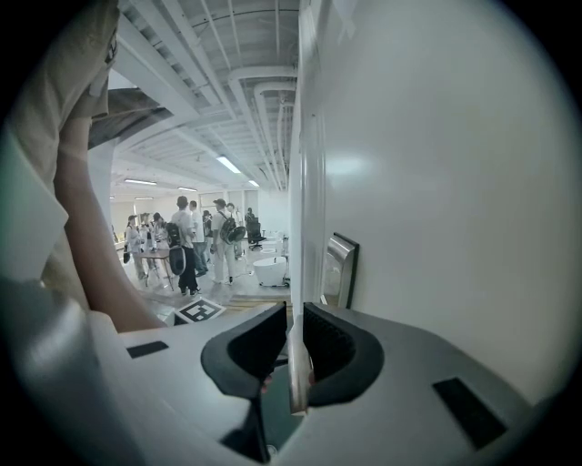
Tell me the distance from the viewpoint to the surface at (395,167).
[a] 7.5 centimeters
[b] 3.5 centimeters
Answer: a
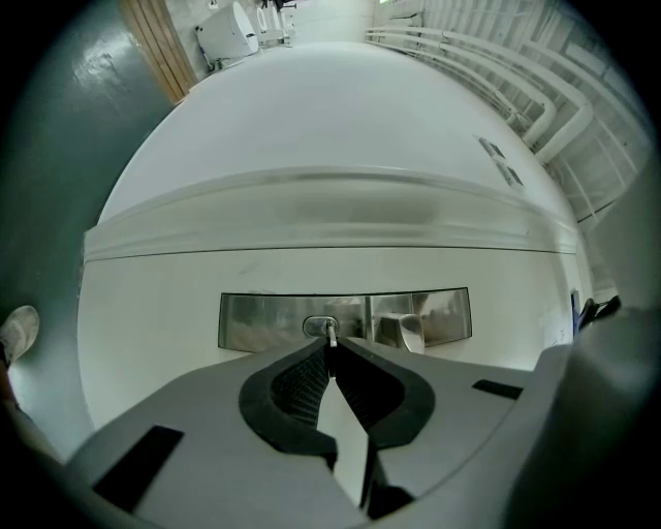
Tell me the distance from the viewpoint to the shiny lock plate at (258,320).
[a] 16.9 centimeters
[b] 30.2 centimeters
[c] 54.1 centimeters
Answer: a
